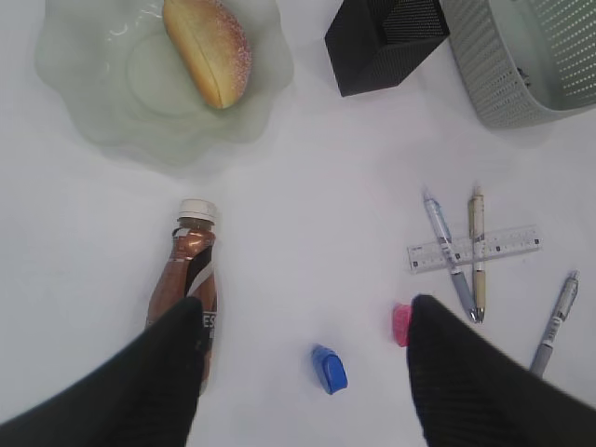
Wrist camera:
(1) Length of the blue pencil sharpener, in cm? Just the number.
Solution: 4.7
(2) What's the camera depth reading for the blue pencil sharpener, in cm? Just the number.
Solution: 41.1
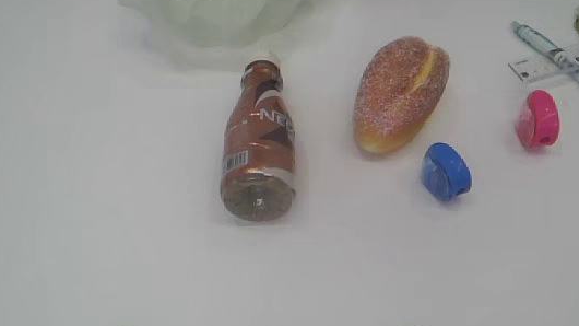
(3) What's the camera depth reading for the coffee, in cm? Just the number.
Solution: 39.0
